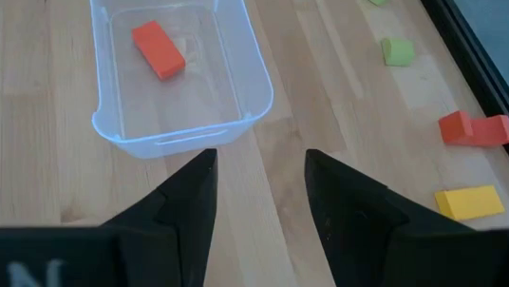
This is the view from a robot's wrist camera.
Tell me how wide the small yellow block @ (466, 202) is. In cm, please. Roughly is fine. Probably around 3 cm.
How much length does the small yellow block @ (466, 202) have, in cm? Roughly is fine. It measures roughly 6 cm.
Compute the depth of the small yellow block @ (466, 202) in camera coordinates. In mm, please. Its depth is about 311 mm.
